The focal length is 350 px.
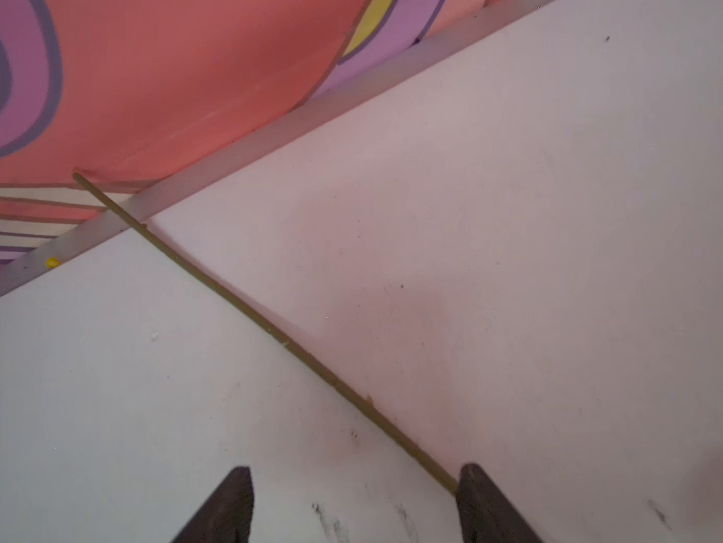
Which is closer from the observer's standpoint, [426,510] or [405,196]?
[426,510]

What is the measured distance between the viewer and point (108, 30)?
0.516 ft

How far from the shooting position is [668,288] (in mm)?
123

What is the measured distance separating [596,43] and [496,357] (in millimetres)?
144

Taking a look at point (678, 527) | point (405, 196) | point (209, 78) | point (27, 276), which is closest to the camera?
point (678, 527)

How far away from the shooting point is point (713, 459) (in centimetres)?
10.4

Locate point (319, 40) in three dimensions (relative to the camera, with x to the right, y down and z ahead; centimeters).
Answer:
(-2.2, -11.3, 18.9)

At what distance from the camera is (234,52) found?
0.18 meters

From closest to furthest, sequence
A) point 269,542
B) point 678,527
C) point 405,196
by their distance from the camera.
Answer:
point 678,527 < point 269,542 < point 405,196

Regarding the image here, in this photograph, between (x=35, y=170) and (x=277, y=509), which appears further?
(x=35, y=170)

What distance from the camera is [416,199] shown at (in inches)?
6.30

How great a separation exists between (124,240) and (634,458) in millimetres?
245

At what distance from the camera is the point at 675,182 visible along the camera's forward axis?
135 millimetres

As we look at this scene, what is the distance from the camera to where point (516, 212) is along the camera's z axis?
146mm

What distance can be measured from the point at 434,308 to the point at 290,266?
68 millimetres

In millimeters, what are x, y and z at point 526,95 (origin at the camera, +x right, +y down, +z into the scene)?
(76, -75, 165)

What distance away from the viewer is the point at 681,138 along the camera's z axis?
0.14 m

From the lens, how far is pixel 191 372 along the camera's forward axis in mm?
156

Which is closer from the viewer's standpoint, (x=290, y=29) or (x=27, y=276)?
(x=290, y=29)

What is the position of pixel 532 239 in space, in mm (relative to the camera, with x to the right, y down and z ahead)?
(68, -12, 141)

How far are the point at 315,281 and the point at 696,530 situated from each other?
5.79 inches

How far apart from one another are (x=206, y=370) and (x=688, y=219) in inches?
7.85

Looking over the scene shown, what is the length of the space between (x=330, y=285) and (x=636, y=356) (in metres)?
0.12
